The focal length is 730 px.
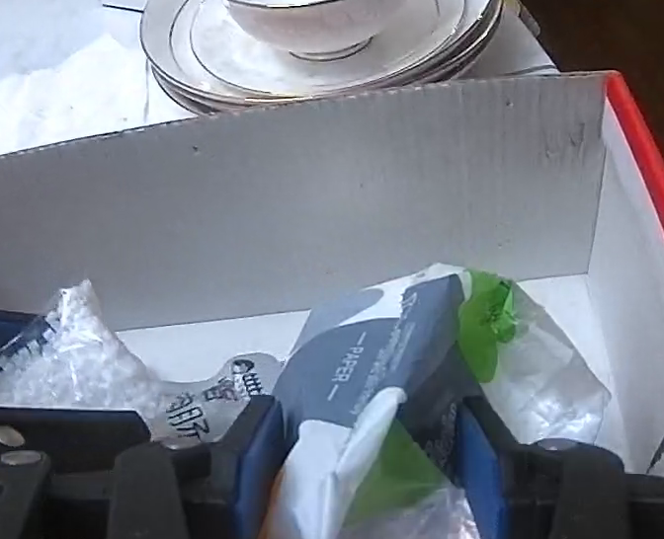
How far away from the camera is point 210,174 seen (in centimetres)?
25.3

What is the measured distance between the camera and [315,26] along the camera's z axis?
1.074ft

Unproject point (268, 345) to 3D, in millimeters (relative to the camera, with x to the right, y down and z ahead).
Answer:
(-27, 31, 305)

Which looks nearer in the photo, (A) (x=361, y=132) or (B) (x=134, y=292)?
(A) (x=361, y=132)

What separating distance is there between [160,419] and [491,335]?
9.9 centimetres

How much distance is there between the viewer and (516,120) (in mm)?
237

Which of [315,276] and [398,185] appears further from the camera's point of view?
[315,276]

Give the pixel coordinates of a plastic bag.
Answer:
(378, 376)

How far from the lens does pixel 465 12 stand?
1.165ft

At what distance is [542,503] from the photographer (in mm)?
92

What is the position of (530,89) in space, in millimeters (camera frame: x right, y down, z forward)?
(64, -58, 227)

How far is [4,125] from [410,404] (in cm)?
39.8

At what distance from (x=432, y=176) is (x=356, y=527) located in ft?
0.525

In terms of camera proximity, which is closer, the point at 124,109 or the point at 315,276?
the point at 315,276

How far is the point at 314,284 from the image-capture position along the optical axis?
0.301 metres

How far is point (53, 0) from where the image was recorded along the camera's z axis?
21.46 inches

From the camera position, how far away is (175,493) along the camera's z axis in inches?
3.27

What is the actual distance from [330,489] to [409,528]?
1.5 cm
